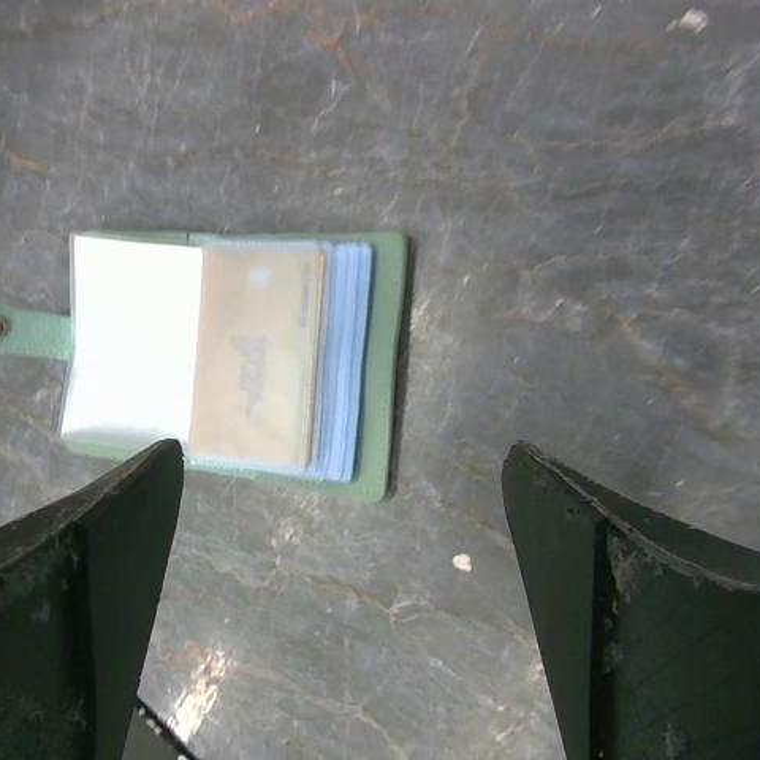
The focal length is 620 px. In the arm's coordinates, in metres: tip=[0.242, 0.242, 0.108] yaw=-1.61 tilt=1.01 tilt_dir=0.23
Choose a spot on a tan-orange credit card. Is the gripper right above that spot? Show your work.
Tan-orange credit card: pixel (262, 292)
Going straight down, the gripper lands at: (436, 443)
Offset right in the image: about -0.066 m
Offset up in the image: about 0.061 m
Image right, in the arm's axes = (cos(yaw), sin(yaw)) = (cos(-1.61), sin(-1.61)) = (-0.039, -0.999)
Image up, in the arm's axes = (-sin(yaw), cos(yaw)) = (0.999, -0.039)
Move = offset right * image right + offset up * image up = -0.066 * (-0.039, -0.999) + 0.061 * (0.999, -0.039) = (0.064, 0.064) m
New position = tip + move = (0.242, 0.242) + (0.064, 0.064) = (0.306, 0.306) m
Length of the move = sqrt(0.064^2 + 0.064^2) = 0.091 m
Lined up (within 0.02 m)? 0.091 >= 0.02, so no
